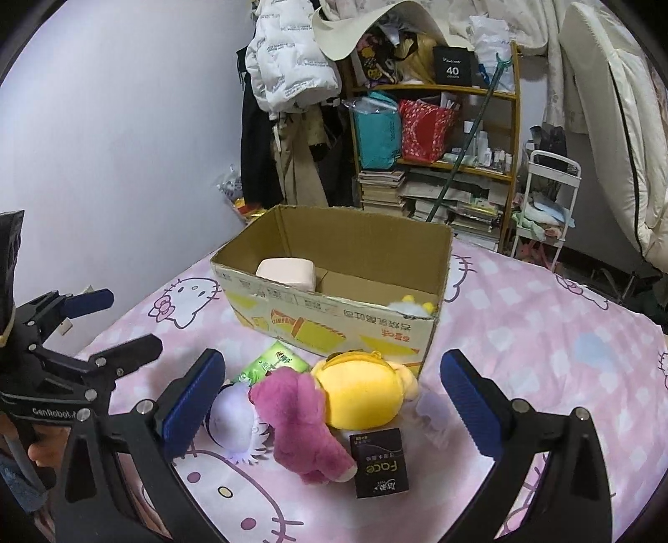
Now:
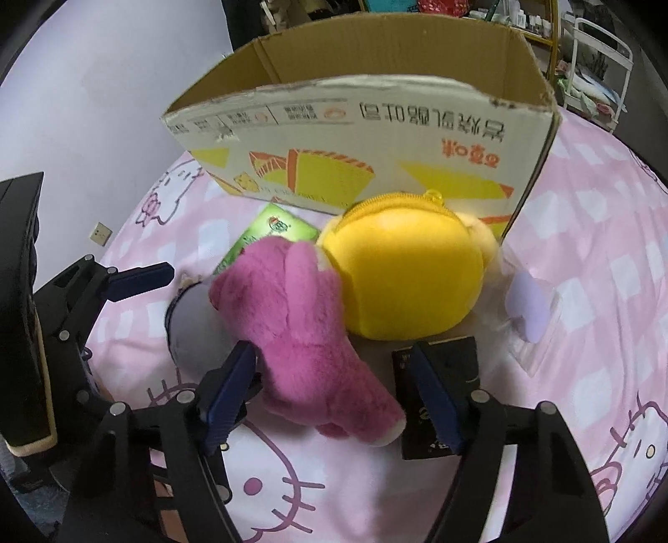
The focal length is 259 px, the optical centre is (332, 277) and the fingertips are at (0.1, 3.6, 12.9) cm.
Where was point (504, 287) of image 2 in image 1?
[416, 400]
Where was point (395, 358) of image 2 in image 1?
[351, 438]
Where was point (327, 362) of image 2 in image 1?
[315, 432]
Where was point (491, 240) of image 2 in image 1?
[409, 376]
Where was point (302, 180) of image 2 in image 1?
[302, 333]
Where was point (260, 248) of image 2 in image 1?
[282, 374]
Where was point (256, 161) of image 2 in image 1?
[274, 315]
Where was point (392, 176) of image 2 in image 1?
[355, 340]
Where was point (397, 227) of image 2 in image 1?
[356, 371]
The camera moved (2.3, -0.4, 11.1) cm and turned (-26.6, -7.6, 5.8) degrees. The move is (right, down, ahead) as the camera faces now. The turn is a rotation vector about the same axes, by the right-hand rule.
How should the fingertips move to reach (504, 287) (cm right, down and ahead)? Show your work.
Match in image 1: (416, 400)
Lens distortion: too large to triangulate
Depth ≈ 11.3 cm
Right of the camera ≈ 9.0 cm
Down from the camera ≈ 0.5 cm
From the fingertips = (right, down, depth) - fingertips = (9.0, 0.5, 11.3) - (0.1, 3.6, 12.9) = (8.9, -3.1, -1.6) cm
Would closing now pinch that exact spot? no
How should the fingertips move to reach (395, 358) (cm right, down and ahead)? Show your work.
Match in image 1: (351, 438)
Lens distortion: too large to triangulate
Depth ≈ 12.6 cm
Right of the camera ≈ 3.2 cm
Down from the camera ≈ 4.2 cm
From the fingertips = (right, down, depth) - fingertips = (3.2, 4.2, 12.6) - (0.1, 3.6, 12.9) = (3.1, 0.6, -0.3) cm
Would closing now pinch that exact spot? maybe
